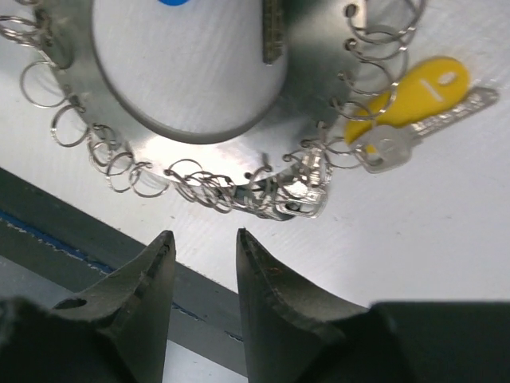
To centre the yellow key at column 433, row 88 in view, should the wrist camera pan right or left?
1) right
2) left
1) right
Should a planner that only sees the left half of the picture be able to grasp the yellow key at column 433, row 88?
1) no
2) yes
1) no
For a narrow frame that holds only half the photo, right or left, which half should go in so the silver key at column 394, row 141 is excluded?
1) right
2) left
2) left
